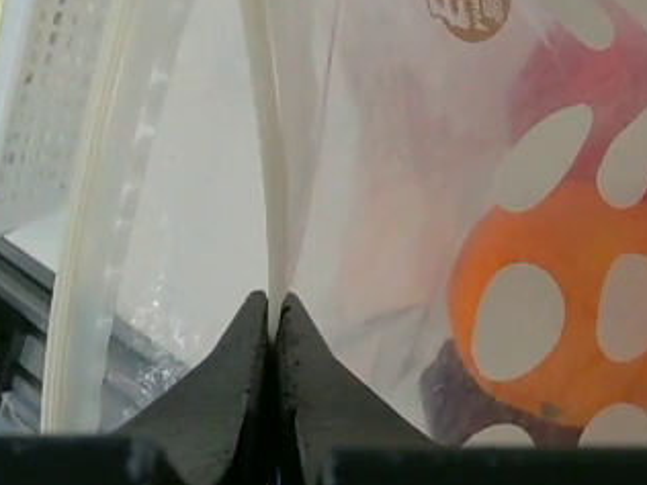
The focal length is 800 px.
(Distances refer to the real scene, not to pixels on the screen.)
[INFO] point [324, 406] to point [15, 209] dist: 0.35 m
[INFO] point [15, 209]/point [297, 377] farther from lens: point [15, 209]
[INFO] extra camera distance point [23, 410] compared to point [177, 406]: 0.40 m
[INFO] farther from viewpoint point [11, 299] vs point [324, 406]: point [11, 299]
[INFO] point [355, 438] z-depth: 0.08 m
